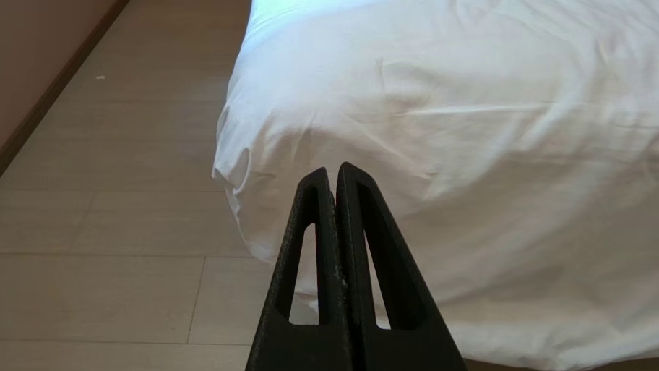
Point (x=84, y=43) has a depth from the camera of 1.562 m.
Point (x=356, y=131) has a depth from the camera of 0.383 m.
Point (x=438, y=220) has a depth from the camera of 0.420 m.
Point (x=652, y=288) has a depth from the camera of 0.485 m.
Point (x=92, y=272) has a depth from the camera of 0.908 m.
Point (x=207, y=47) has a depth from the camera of 1.580 m.
